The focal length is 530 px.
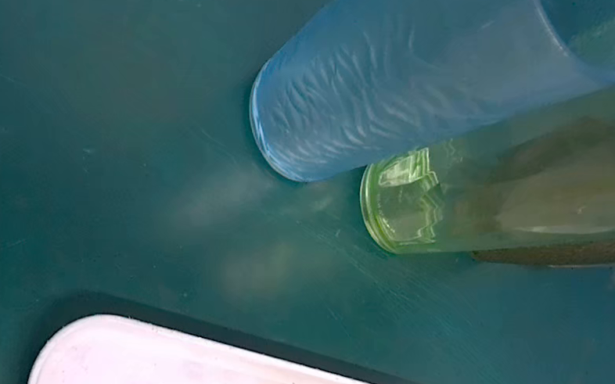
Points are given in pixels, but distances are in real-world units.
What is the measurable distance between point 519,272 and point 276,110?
0.763ft

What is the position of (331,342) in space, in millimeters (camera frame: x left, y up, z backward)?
(-13, -80, -305)

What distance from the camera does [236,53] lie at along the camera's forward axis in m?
0.301

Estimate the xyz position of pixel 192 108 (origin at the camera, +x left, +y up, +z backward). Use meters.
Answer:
(0.059, 0.039, -0.276)

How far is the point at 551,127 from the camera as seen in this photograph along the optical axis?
10.04 inches

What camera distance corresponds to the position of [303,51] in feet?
0.878

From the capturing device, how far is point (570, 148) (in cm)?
25.0

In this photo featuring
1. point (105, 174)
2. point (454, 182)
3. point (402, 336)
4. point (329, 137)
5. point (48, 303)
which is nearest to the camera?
point (48, 303)

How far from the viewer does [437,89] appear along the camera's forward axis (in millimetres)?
224

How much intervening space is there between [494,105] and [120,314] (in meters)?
0.158

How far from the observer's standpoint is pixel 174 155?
263mm

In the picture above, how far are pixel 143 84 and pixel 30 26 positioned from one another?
57 millimetres

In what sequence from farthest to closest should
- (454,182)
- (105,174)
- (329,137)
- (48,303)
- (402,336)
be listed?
(402,336), (454,182), (329,137), (105,174), (48,303)

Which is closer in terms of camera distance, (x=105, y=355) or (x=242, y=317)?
(x=105, y=355)

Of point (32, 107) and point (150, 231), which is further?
point (150, 231)

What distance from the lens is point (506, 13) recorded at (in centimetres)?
19.8

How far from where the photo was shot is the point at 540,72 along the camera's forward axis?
0.205 metres

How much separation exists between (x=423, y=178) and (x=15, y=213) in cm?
20.2

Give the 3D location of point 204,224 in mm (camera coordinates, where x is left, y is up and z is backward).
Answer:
(52, -15, -266)

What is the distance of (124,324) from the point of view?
22.1cm

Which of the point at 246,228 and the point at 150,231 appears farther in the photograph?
the point at 246,228

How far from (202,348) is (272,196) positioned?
89 millimetres

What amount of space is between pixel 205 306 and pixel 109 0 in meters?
0.144
